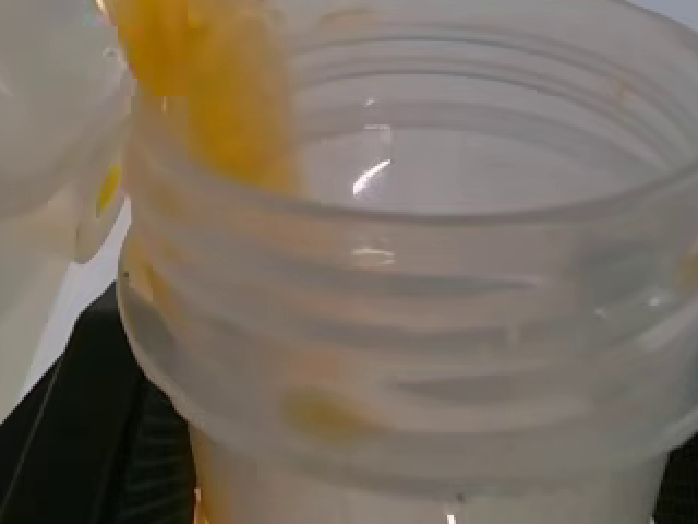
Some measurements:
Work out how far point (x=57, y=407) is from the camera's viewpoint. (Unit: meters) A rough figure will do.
The camera is 0.07 m from point (x=57, y=407).

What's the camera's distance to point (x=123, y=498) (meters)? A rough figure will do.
I'd estimate 0.06 m.

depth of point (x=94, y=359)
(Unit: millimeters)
About 71 mm from the camera.

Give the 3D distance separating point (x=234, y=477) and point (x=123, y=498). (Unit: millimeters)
Around 12 mm.

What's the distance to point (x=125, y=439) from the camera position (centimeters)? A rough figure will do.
7 cm.

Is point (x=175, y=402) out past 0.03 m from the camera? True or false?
true

